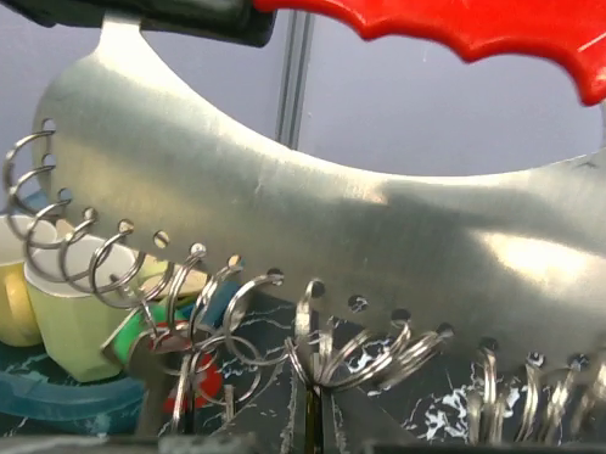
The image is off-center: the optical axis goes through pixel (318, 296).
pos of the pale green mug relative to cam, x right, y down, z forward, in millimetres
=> (-186, 20, 366)
